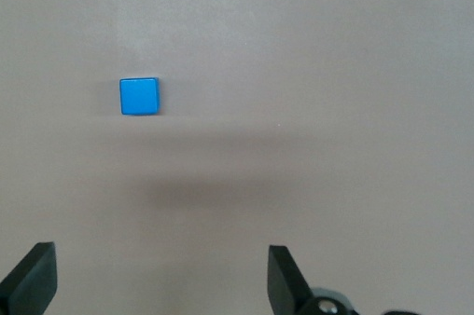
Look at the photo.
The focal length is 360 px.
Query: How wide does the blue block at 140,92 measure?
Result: Close to 5 centimeters.
